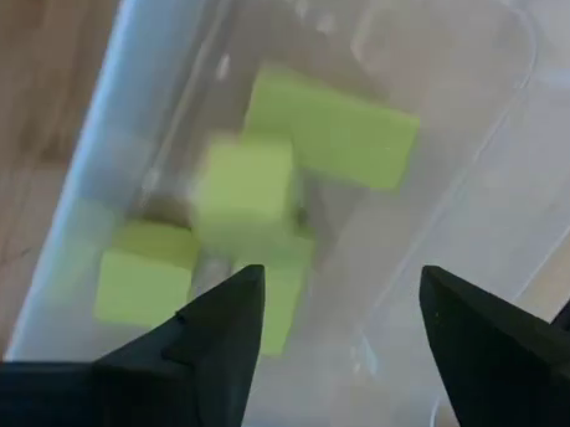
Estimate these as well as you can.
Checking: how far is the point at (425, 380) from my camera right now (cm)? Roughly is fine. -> 22 cm
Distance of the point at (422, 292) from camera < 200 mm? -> yes
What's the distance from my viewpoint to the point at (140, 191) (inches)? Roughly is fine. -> 6 in
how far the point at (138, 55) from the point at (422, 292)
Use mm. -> 122 mm
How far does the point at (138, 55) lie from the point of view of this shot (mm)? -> 142 mm
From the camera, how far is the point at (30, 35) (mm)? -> 138 mm
